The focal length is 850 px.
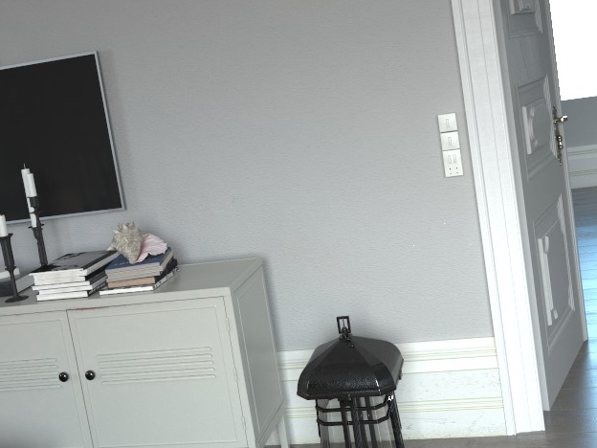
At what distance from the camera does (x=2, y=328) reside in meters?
2.89

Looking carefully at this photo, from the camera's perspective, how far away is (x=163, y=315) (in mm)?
2745

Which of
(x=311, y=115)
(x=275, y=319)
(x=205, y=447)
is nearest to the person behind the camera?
(x=205, y=447)

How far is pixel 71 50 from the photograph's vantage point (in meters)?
3.18

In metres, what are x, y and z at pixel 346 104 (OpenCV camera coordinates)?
(0.17, -0.42, 2.99)

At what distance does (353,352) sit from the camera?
8.79ft

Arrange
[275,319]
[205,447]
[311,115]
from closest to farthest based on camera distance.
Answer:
[205,447] → [311,115] → [275,319]

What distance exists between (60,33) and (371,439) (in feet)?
6.09

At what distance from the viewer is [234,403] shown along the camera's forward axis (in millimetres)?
2754

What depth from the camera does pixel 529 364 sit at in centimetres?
303

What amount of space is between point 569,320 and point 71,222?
6.87ft

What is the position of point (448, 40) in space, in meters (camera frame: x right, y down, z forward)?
(0.51, -0.62, 2.87)

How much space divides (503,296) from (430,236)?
326 mm

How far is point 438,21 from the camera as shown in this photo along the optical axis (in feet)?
9.38

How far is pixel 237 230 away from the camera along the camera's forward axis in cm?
318

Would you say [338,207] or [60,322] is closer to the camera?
[60,322]

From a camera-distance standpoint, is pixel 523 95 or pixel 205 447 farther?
pixel 523 95

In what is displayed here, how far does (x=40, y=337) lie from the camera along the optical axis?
9.40ft

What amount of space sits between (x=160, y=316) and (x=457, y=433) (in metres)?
1.18

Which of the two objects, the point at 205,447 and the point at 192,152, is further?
the point at 192,152

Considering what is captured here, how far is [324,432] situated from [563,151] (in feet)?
5.72

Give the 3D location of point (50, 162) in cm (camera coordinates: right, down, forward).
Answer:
(-96, -24, 325)

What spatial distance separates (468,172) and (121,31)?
4.51 feet
